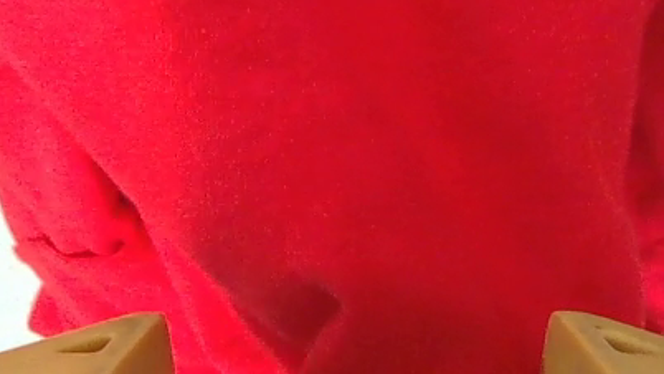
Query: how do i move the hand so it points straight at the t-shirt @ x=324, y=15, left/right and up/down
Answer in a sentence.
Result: Translate 0.6 cm left and 3.6 cm up.
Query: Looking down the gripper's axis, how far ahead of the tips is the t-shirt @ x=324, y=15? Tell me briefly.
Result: 3.8 cm ahead.
